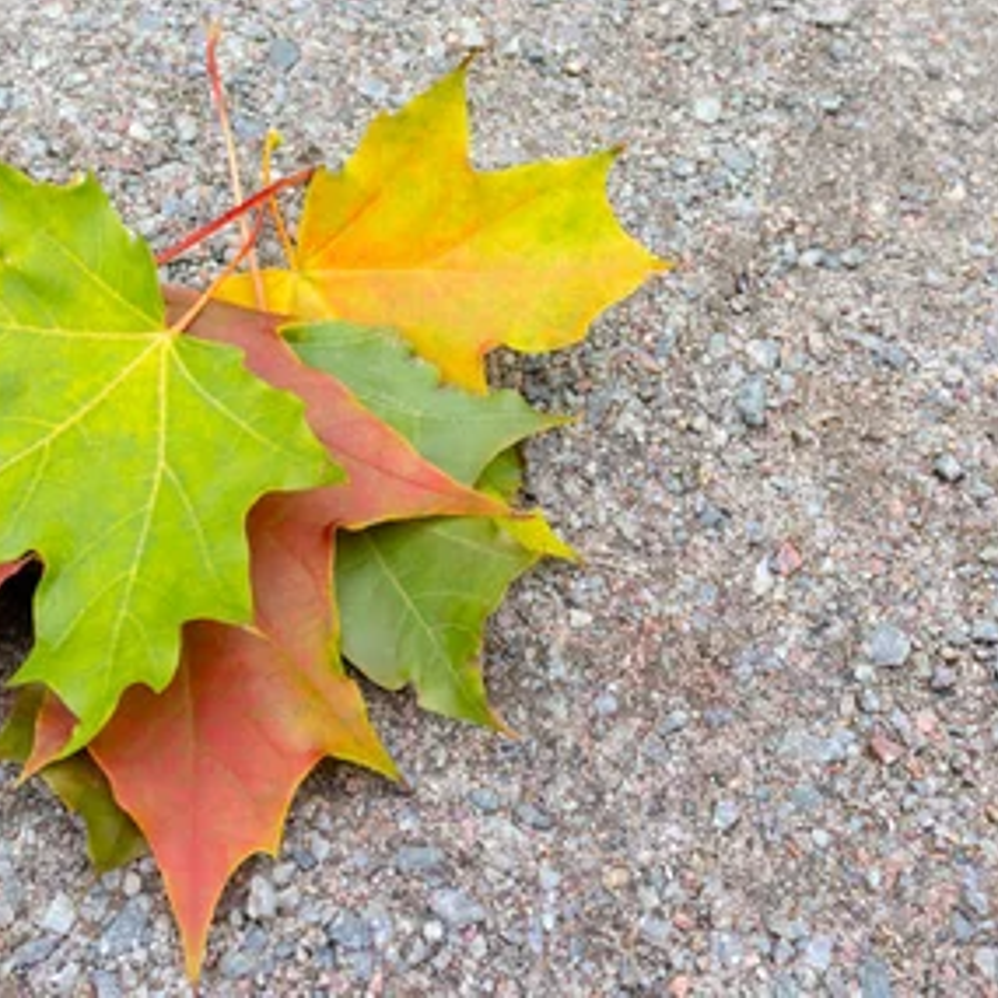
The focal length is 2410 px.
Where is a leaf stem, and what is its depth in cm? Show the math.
Pixel: (232, 152)
Endpoints: (208, 26), (260, 306)
Apparent span = sqrt((260 - 208)**2 + (306 - 26)**2) = 285 px
Real span ~ 9.0 cm
Distance from the camera = focal length * real span / apparent span = 2410 * 9.0 / 285 = 76.1 cm
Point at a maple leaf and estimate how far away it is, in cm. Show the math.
Pixel: (292, 649)
Endpoints: (187, 957), (397, 348)
Apparent span = sqrt((397 - 187)**2 + (957 - 348)**2) = 644 px
Real span ~ 17.3 cm
Distance from the camera = focal length * real span / apparent span = 2410 * 17.3 / 644 = 64.7 cm
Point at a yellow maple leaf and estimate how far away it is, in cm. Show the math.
Pixel: (453, 243)
Endpoints: (225, 278), (663, 264)
Apparent span = sqrt((663 - 225)**2 + (278 - 264)**2) = 438 px
Real span ~ 13.0 cm
Distance from the camera = focal length * real span / apparent span = 2410 * 13.0 / 438 = 71.5 cm
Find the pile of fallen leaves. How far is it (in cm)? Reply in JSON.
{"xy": [99, 474], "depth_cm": 63.8}
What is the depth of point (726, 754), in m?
0.70
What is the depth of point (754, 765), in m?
0.70
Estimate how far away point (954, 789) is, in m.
0.70
